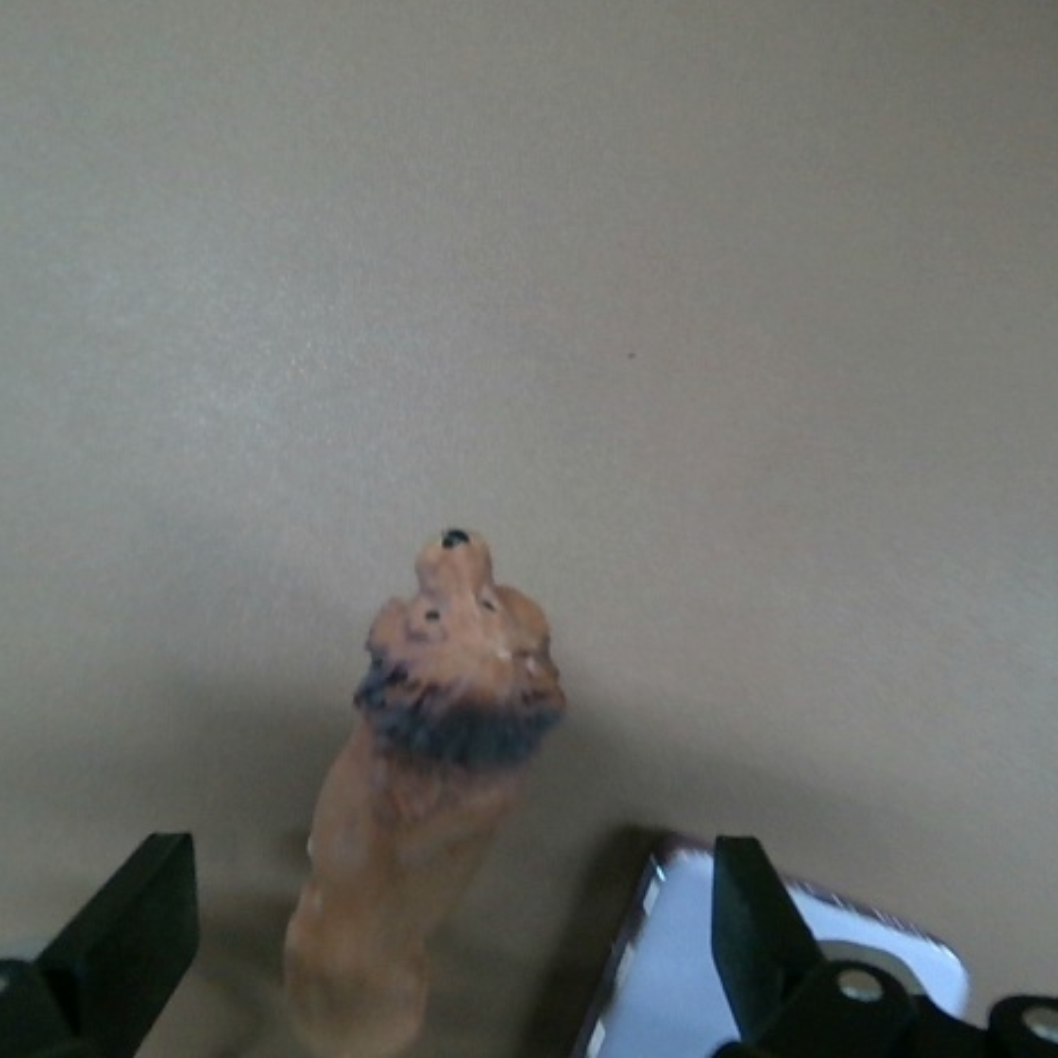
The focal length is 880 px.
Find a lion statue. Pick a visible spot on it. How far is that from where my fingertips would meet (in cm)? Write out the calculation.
Where the fingertips would meet: at (457, 856), depth ≈ 16.4 cm
Lion statue: at (427, 764), depth ≈ 13.5 cm
Forward = object depth - fingertip depth = 13.5 - 16.4 = -2.9 cm
Right of the fingertips ≈ -0.3 cm
Down from the fingertips ≈ -2.5 cm
Straight-line distance = √(forward² + right² + down²) = √((-2.9)² + (-0.3)² + (-2.5)²) = 3.8 cm
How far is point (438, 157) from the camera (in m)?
0.198
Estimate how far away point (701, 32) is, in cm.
20.6
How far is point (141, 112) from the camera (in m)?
0.191
